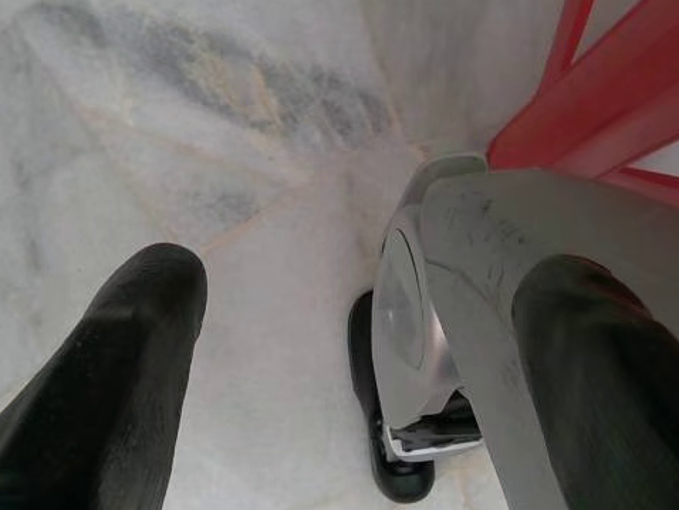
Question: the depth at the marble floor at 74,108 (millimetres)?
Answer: 588

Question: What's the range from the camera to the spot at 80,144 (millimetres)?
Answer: 586

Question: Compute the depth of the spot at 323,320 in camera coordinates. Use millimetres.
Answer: 574

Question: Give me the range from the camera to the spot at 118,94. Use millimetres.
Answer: 588

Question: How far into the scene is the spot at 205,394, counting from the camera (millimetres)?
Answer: 572

